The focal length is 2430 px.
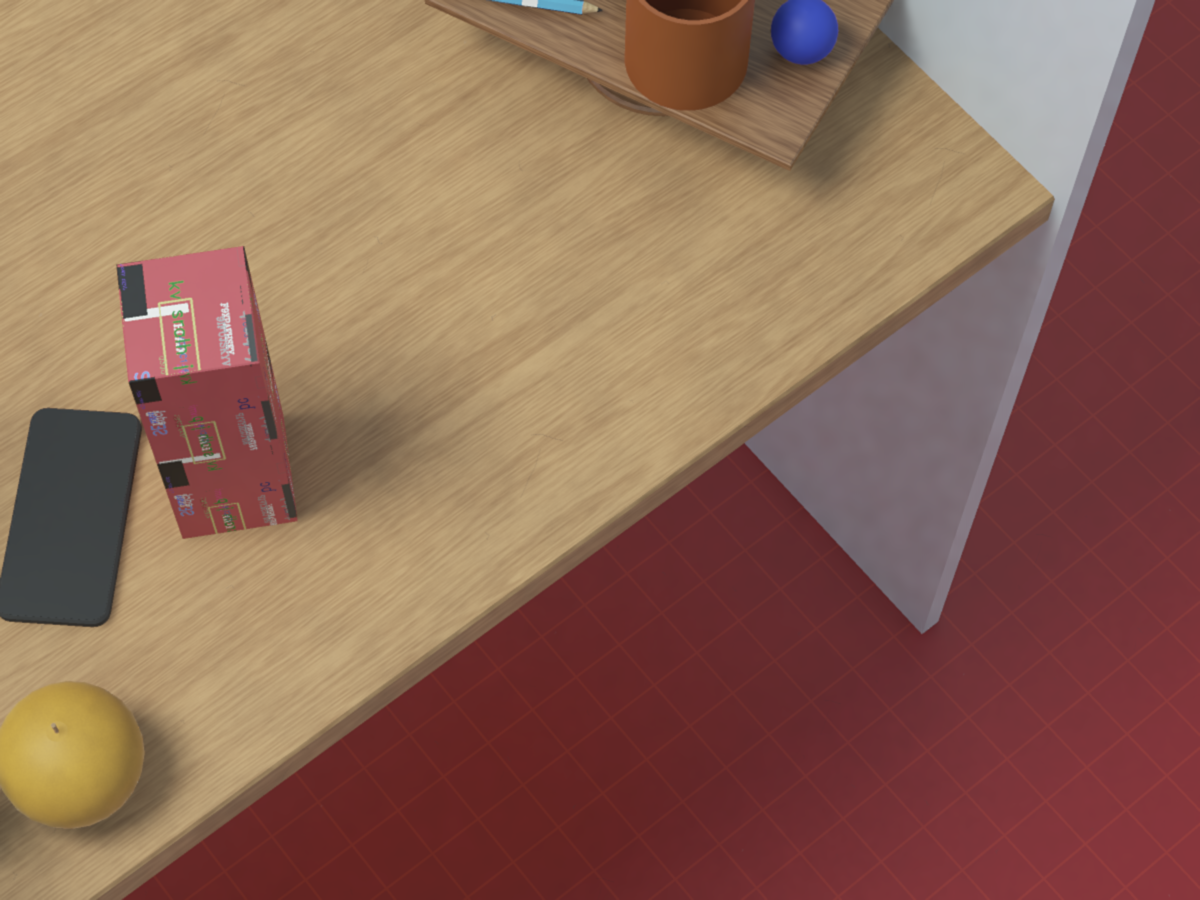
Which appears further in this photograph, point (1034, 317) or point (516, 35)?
point (1034, 317)

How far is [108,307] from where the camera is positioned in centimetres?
155.0

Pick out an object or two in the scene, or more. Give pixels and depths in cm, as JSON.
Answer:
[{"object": "box", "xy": [207, 390], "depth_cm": 132.0}, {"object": "phone", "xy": [69, 517], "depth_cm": 147.5}]

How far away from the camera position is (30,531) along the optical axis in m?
1.471

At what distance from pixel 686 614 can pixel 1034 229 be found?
73.7cm

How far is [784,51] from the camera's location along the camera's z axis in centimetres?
154.0

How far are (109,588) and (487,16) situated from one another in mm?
442

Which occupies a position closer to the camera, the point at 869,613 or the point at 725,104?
the point at 725,104

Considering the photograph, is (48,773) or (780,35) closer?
(48,773)

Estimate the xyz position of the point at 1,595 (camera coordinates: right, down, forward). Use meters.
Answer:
(-0.357, 0.087, 1.452)

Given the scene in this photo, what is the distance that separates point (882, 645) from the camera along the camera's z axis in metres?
2.243

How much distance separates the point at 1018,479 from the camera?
232.1 centimetres

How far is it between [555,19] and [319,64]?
17.2 centimetres

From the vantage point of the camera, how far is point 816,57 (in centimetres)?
154.0

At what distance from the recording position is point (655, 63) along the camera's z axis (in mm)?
1510

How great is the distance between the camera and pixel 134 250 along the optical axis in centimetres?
156.9

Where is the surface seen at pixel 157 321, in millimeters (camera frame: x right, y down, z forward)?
(-239, -69, 1313)

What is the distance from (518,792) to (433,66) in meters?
0.782
